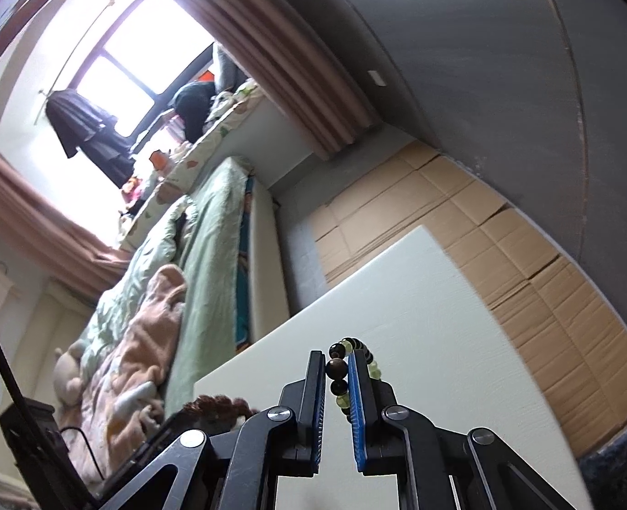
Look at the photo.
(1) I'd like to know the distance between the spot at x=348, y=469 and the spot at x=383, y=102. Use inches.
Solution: 59.4 in
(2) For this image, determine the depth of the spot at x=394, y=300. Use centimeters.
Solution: 27.1 cm
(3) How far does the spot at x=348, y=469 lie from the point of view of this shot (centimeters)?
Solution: 19.3 cm
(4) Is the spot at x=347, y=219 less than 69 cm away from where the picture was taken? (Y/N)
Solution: N
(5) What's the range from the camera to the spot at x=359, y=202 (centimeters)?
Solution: 121.9 cm
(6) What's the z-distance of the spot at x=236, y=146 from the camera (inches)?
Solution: 62.2 in
